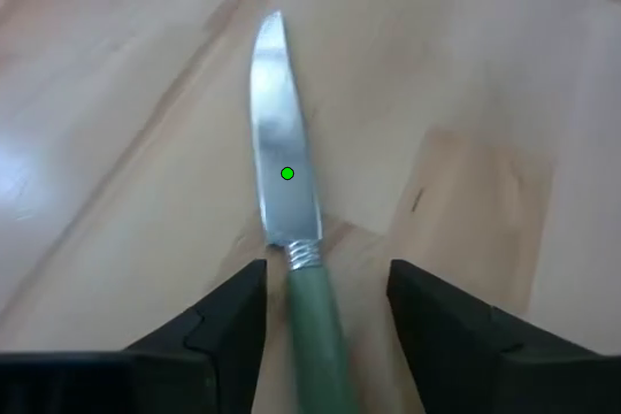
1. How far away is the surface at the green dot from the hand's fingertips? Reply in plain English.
Looks like 3.8cm.
